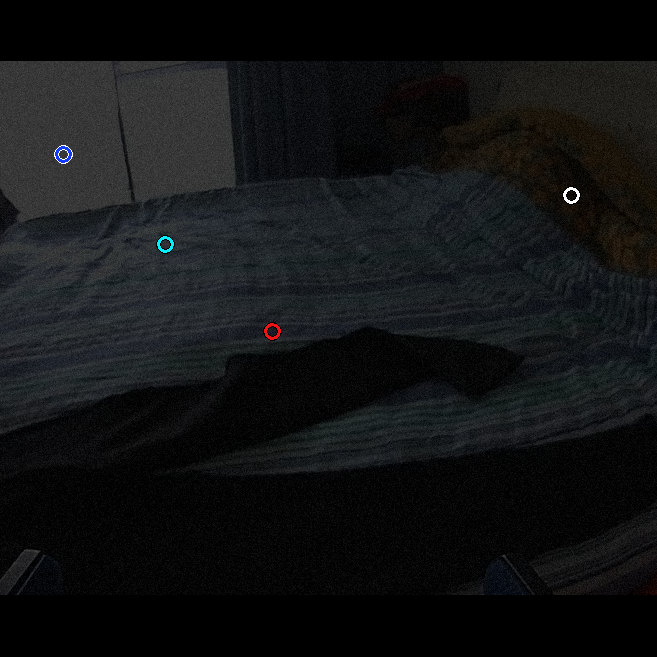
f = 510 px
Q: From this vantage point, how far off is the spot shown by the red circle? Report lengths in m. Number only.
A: 0.870
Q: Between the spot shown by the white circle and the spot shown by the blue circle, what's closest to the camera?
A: spot shown by the white circle
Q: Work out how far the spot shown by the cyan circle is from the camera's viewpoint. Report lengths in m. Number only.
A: 1.359
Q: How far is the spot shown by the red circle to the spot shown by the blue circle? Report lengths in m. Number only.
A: 2.867
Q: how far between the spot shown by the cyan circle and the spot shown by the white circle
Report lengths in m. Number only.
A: 1.100
